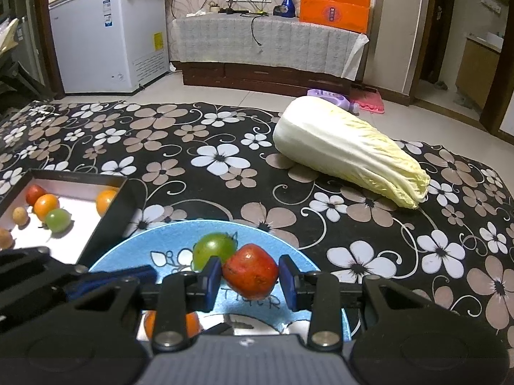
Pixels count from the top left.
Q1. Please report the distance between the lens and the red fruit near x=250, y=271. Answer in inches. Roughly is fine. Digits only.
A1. 5

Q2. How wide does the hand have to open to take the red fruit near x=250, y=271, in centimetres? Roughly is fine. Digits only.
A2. 3

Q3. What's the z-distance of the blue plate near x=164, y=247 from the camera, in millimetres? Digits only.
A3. 221

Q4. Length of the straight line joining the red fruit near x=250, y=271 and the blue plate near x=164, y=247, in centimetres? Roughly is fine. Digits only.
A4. 11

